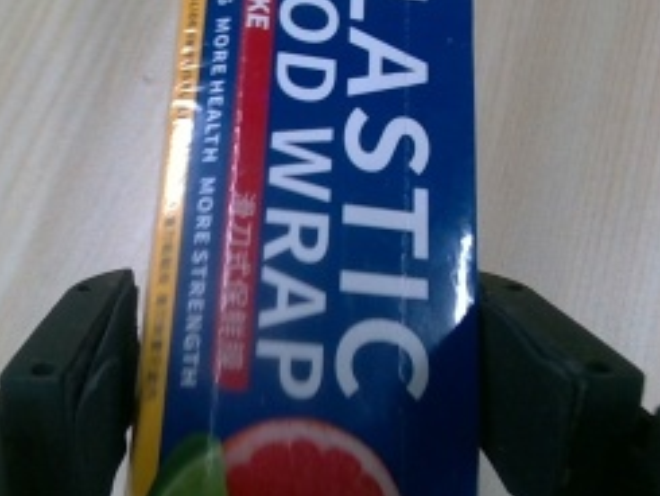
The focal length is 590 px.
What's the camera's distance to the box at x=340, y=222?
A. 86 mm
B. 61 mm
A.
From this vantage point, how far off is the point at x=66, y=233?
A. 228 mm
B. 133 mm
B.
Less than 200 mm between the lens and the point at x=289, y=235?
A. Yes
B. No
A.
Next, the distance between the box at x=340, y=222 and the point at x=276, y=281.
13 mm
